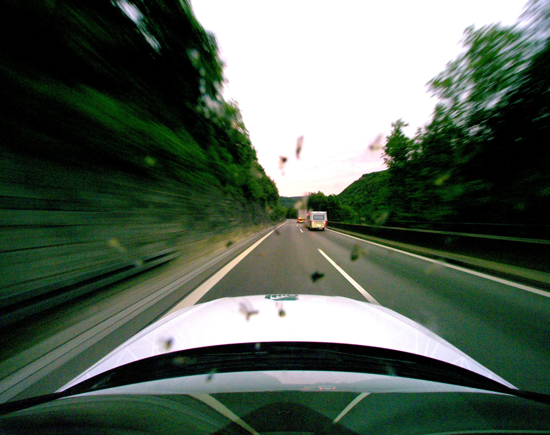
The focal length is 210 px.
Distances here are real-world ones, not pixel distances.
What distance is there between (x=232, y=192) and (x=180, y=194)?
8.76 meters

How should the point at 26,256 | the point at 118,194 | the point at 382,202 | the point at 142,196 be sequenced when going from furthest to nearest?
the point at 382,202
the point at 142,196
the point at 118,194
the point at 26,256

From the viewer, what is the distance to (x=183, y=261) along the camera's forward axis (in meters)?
6.39

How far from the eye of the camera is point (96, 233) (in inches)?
153

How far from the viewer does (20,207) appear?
291 centimetres

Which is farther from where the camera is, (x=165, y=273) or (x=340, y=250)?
(x=340, y=250)

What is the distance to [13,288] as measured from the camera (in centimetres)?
251

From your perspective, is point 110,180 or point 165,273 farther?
point 165,273

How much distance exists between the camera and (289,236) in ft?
53.7

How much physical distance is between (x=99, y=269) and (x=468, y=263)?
9.28 meters

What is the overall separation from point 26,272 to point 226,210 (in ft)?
35.6

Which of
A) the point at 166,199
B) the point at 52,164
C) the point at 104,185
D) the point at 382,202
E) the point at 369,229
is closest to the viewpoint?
the point at 52,164

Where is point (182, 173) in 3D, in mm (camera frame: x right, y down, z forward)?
(-4035, -1782, 8630)

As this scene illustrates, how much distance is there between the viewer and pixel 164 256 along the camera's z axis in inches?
217

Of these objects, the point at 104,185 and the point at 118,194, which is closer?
the point at 104,185

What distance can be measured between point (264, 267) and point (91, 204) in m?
4.37

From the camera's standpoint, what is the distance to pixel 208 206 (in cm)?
1066

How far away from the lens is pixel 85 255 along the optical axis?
3.53 m

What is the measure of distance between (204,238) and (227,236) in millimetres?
3083

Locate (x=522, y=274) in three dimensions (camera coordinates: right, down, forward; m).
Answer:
(5.77, 1.36, 4.87)

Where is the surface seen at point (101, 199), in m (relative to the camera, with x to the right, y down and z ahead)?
(-3.72, -0.35, 4.31)

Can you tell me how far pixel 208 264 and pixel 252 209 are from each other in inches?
678

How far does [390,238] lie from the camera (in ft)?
39.9
